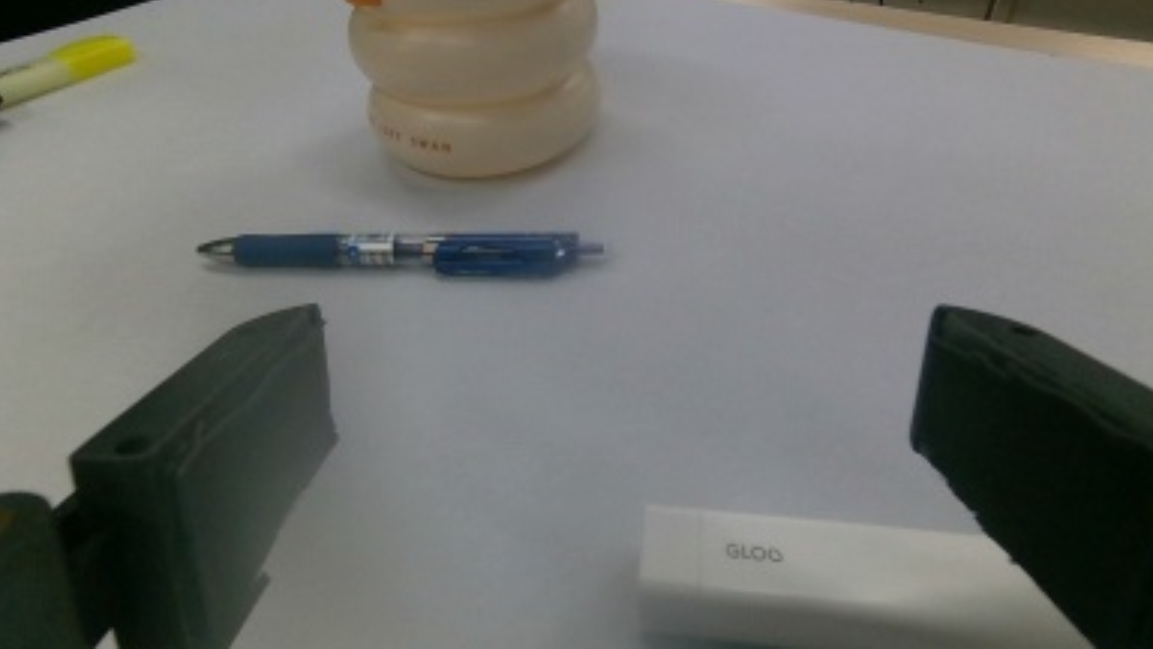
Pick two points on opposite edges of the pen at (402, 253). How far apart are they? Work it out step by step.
Actual size ≈ 14.7 cm
Edges: (202, 253), (602, 253)
Size in the image = 602 - 202 = 400 px
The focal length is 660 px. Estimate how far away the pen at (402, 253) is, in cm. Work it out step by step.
Depth = focal length · actual size / size in the image = 660 · 14.7 / 400 = 24.3 cm
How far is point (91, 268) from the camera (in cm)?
24.3
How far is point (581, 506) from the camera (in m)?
0.156
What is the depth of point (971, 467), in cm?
8.3
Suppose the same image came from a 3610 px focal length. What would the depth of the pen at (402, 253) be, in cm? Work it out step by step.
Depth = focal length · actual size / size in the image = 3610 · 14.7 / 400 = 132.7 cm
